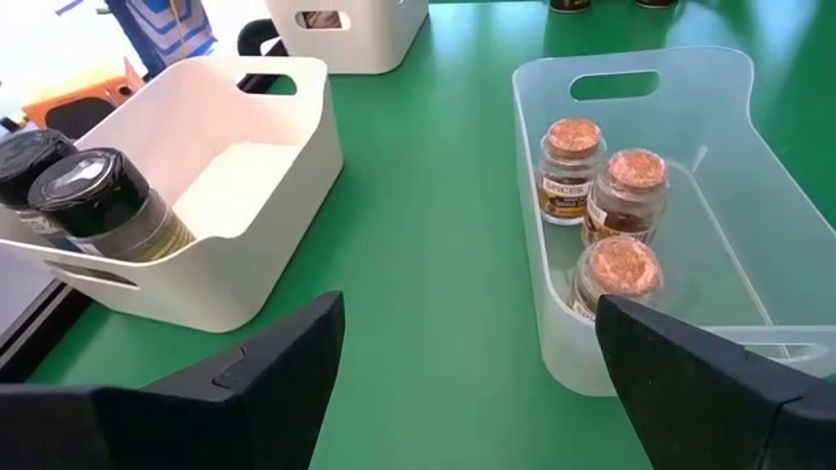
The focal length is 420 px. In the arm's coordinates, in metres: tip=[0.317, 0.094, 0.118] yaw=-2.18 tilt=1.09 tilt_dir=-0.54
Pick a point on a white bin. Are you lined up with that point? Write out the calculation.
White bin: pixel (222, 208)
Going straight down, the gripper lands at: (478, 456)
Error right in the picture ≈ -0.186 m
Error up in the picture ≈ 0.184 m
Picture right, in the arm's axes = (cos(yaw), sin(yaw)) = (cos(-2.18), sin(-2.18)) = (-0.572, -0.820)
Picture up, in the arm's axes = (-sin(yaw), cos(yaw)) = (0.820, -0.572)
Move = error right · picture right + error up · picture up = -0.186 · (-0.572, -0.820) + 0.184 · (0.820, -0.572) = (0.257, 0.047) m
Target = tip + move = (0.317, 0.094) + (0.257, 0.047) = (0.574, 0.141) m
Length of the move = √(0.257² + 0.047²) = 0.261 m
Lined up (within 0.02 m)? 0.261 ≥ 0.02, so no
